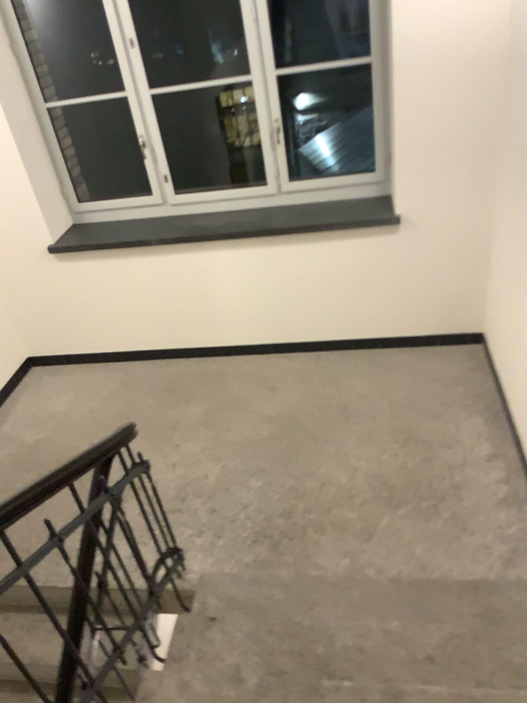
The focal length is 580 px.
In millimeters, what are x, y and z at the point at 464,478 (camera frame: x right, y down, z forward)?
(1050, 697, 3012)

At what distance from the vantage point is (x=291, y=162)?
12.5 feet

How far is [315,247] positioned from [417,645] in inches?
96.5

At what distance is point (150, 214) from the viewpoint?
3943 millimetres

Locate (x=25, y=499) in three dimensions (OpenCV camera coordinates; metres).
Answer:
(-0.62, 0.41, 1.52)

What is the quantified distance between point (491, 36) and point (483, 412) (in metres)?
2.01

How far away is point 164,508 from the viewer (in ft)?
10.3

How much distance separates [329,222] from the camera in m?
3.69

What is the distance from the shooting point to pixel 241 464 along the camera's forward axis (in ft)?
10.9

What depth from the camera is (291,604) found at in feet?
7.75

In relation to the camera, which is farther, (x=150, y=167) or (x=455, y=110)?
(x=150, y=167)

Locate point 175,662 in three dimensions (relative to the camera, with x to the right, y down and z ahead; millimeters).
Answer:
(-302, 1108, 2018)

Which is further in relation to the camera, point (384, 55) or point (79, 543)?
point (384, 55)

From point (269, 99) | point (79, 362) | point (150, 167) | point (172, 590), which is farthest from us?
point (79, 362)

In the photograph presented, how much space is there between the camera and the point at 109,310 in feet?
14.1

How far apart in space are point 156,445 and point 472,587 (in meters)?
1.95

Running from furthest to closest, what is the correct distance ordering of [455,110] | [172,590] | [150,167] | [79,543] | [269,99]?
[150,167]
[269,99]
[455,110]
[172,590]
[79,543]

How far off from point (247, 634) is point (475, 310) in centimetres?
262

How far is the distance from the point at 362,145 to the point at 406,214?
1.80 feet

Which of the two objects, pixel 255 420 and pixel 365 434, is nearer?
pixel 365 434

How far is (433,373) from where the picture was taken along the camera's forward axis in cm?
373

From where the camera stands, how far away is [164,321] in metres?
4.28

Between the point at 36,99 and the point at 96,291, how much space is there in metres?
1.30
